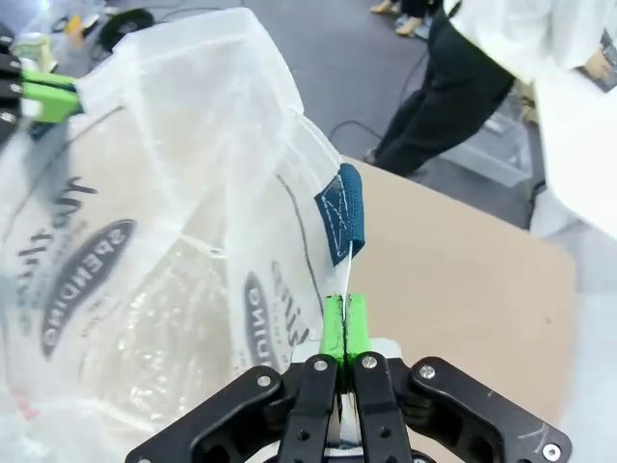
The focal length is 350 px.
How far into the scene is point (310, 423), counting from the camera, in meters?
I'd say 0.081 meters.
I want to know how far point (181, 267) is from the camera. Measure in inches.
It's 13.5 inches away.
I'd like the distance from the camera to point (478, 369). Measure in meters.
Maybe 0.441 meters.
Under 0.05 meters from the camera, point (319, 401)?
No
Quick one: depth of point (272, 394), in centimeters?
It's about 9.2 centimeters away.
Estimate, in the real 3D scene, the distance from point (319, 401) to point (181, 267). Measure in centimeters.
I'd say 28.9 centimeters.
